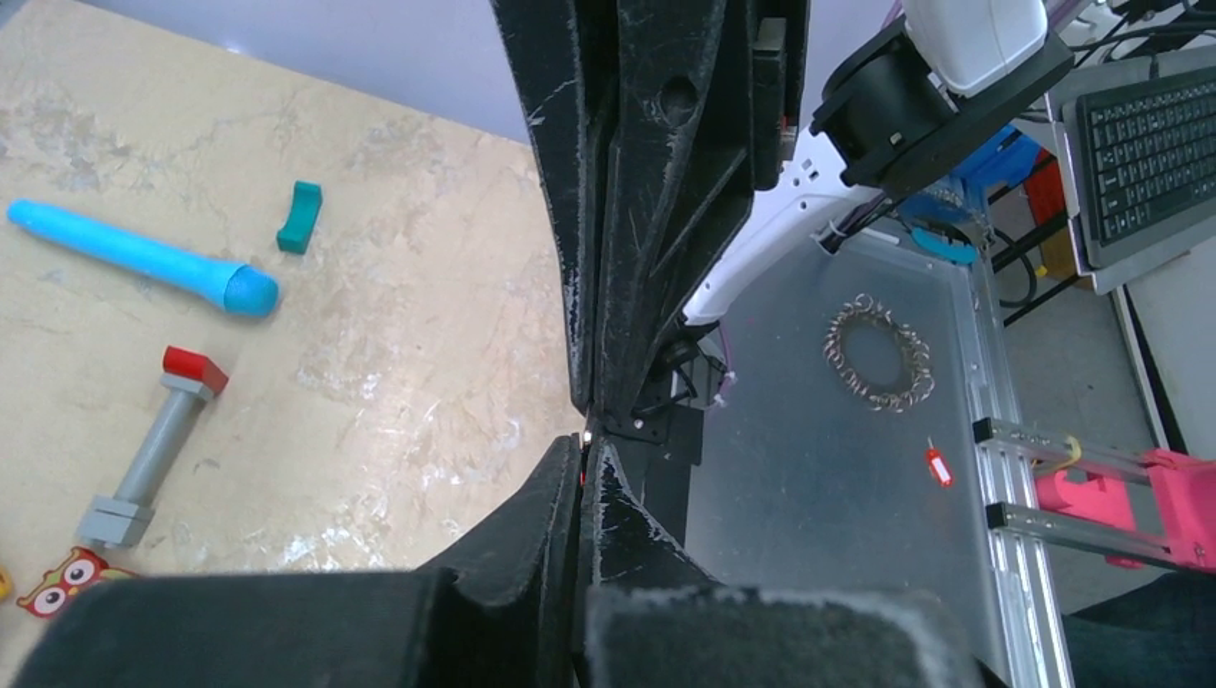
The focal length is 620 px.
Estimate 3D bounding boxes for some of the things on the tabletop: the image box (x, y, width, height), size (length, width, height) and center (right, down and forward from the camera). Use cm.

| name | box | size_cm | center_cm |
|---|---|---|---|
| gray toy hammer | [77, 347, 151, 201] | [15.4, 4.4, 5.9] | [-37.2, 8.9, 50.9] |
| blue plastic microphone | [7, 199, 271, 119] | [24.2, 3.9, 4.9] | [-43.2, -7.7, 58.0] |

